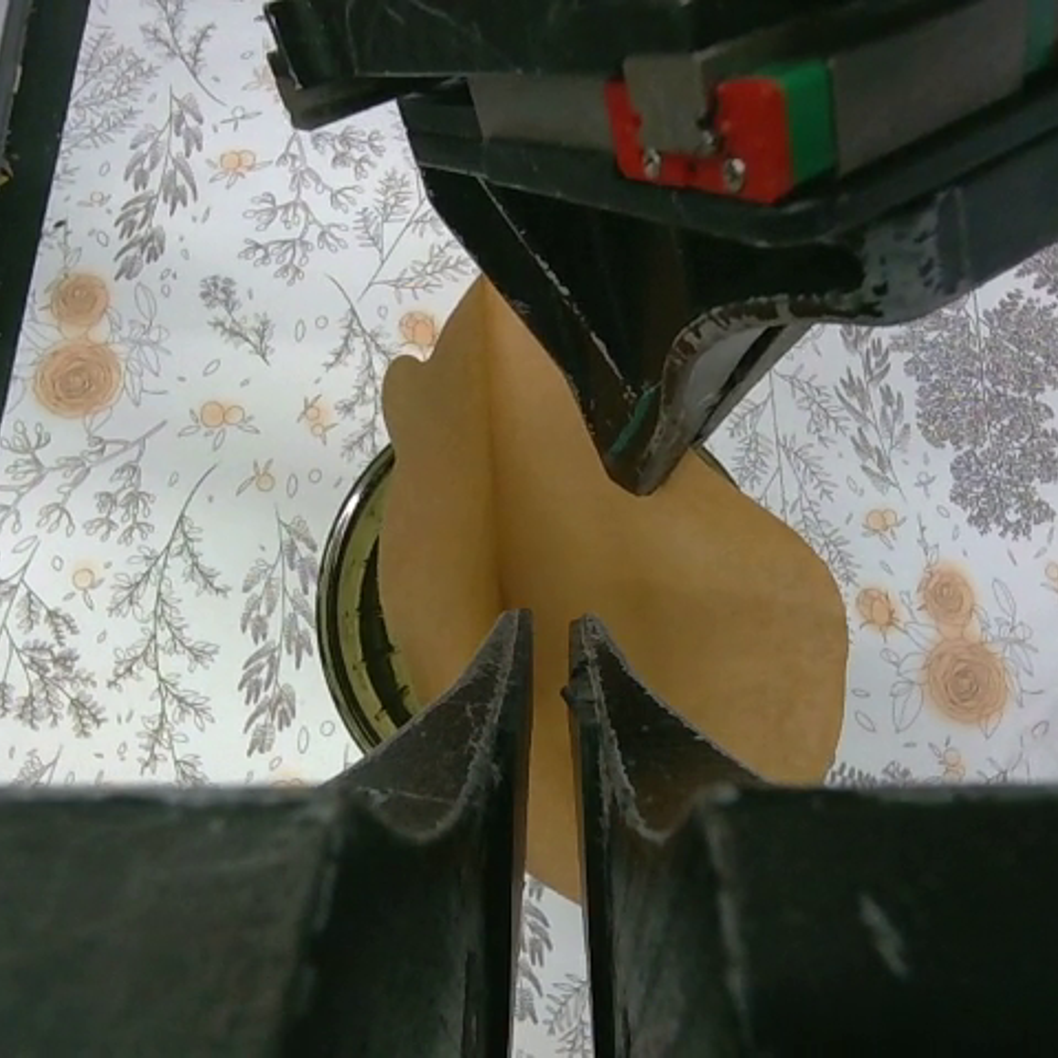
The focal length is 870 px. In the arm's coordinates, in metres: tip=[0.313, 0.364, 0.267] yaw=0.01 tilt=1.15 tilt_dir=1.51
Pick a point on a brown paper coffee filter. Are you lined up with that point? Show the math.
Brown paper coffee filter: at (508, 516)
Spot straight below the gripper: (467, 713)
Offset right in the image: about -0.004 m
Offset up in the image: about 0.032 m
Image right, in the arm's axes = (cos(yaw), sin(yaw)) = (cos(0.01), sin(0.01)) = (1.000, 0.010)
Image up, in the arm's axes = (-sin(yaw), cos(yaw)) = (-0.010, 1.000)
Move = offset right * image right + offset up * image up = -0.004 * (1.000, 0.010) + 0.032 * (-0.010, 1.000) = (-0.004, 0.032) m
Goal = tip + move = (0.313, 0.364) + (-0.004, 0.032) = (0.309, 0.396) m
Length of the move = sqrt((-0.004)^2 + 0.032^2) = 0.032 m
Lined up (within 0.02 m)? 0.032 >= 0.02, so no
